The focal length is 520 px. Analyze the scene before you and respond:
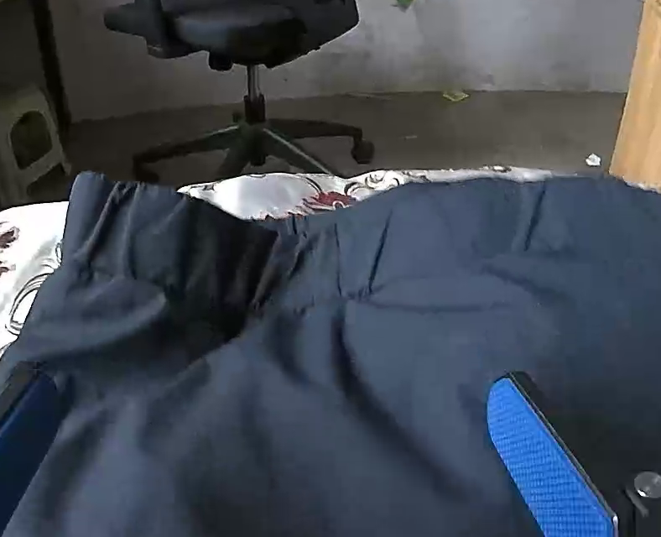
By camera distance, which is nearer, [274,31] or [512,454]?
[512,454]

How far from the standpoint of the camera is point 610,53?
6.538 feet

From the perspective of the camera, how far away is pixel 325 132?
1.358 m

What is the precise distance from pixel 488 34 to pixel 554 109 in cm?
39.9

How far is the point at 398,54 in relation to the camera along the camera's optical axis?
1838 mm

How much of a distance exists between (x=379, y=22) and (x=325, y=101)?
36.6cm

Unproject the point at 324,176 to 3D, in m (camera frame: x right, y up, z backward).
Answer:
(-0.006, 0.090, -0.503)

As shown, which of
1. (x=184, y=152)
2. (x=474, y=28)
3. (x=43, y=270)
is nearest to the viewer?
(x=43, y=270)

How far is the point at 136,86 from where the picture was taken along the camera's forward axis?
5.532ft

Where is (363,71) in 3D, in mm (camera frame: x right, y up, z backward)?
(136, 737, -1852)

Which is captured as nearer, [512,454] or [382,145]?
[512,454]

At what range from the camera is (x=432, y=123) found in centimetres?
171.0

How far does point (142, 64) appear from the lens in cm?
164.4

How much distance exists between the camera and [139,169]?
1.310m

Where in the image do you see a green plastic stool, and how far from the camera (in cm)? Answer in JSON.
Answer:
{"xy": [14, 140], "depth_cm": 122.3}

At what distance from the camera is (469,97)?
192.1 cm

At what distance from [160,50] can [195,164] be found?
535mm

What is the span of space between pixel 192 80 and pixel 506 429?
1843 millimetres
